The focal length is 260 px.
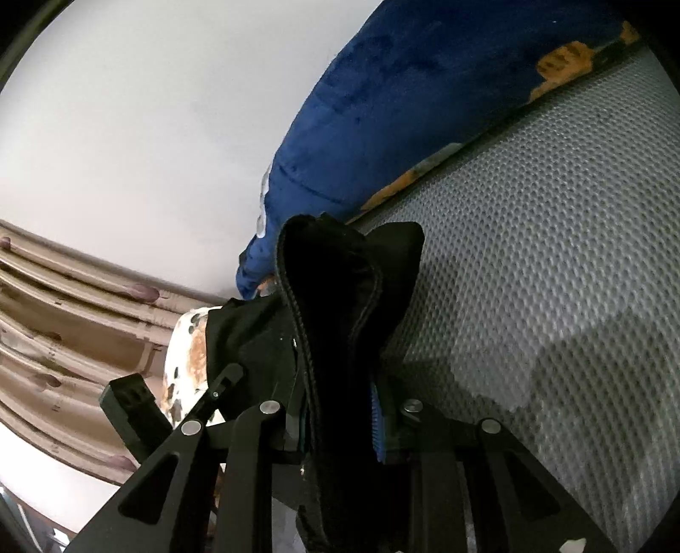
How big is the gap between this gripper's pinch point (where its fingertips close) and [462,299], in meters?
0.081

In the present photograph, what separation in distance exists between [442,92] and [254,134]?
0.264m

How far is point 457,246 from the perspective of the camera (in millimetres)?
160

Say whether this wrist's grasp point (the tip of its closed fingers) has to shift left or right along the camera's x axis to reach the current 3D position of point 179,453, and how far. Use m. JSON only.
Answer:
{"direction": "left", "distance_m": 0.046}

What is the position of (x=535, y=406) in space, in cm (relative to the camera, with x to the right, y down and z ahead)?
(9.1, 5.4, 8.6)

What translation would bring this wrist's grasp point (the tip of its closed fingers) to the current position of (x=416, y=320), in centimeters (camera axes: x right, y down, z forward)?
(5.3, -1.5, 4.3)

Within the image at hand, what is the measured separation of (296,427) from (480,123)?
20.3 centimetres

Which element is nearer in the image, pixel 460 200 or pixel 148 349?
pixel 460 200

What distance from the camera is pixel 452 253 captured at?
16.1 cm

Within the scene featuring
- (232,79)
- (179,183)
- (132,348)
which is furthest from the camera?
(132,348)

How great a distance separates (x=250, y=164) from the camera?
1.163ft

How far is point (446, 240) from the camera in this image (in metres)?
0.170

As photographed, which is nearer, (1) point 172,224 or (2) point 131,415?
(2) point 131,415

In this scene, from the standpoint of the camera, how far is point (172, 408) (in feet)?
2.102

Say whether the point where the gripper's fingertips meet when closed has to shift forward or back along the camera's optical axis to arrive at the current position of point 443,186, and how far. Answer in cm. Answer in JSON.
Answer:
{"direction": "forward", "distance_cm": 5.3}

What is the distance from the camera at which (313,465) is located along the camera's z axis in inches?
2.86

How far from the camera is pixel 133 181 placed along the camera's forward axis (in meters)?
0.382

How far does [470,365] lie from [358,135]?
0.176 meters

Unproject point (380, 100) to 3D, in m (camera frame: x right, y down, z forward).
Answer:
(0.030, -0.131, 0.148)

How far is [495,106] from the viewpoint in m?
0.119

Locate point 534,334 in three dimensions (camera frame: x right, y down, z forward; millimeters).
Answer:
(94, 22, 99)

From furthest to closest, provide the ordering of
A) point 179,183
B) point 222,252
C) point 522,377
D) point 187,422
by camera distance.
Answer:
point 222,252 > point 179,183 > point 522,377 > point 187,422

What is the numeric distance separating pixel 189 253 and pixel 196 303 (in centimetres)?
35.8

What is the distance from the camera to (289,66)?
20.3cm

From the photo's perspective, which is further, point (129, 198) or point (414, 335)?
point (129, 198)

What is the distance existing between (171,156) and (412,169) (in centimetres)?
39.0

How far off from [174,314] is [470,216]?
1057 mm
